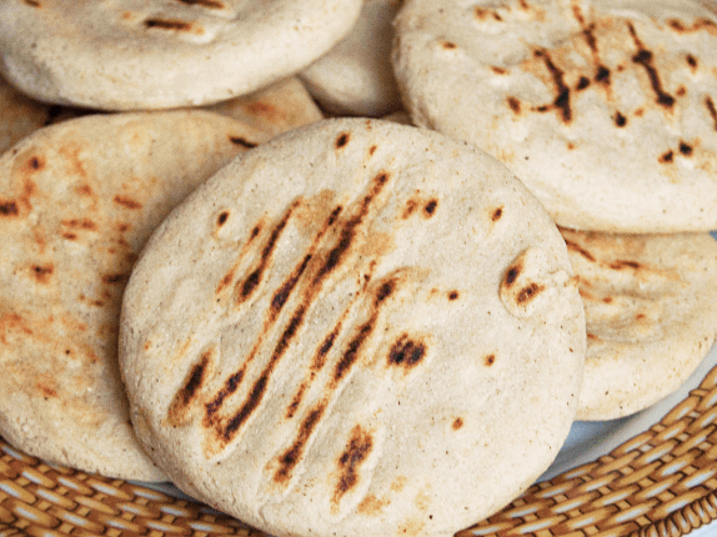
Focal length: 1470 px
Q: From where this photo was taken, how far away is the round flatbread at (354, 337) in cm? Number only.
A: 35.8
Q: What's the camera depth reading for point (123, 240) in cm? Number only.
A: 40.3
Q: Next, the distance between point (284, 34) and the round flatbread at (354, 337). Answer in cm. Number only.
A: 10.3
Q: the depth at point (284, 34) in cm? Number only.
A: 41.7
